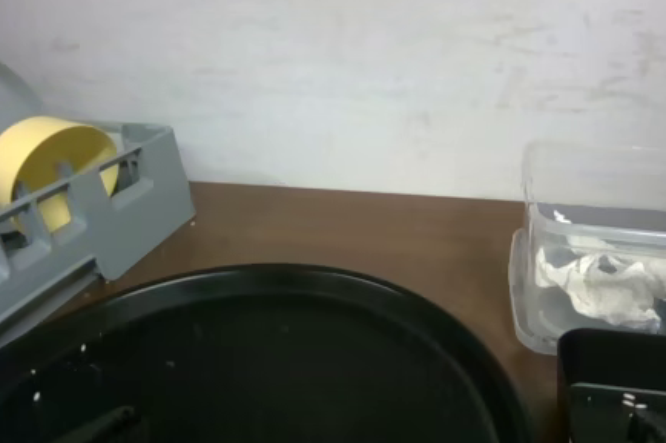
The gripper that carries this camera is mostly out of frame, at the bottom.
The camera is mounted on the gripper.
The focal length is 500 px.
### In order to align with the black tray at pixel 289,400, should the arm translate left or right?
left

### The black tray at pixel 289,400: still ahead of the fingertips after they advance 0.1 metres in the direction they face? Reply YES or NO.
YES

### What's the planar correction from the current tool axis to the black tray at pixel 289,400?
left 0.061 metres and down 0.148 metres

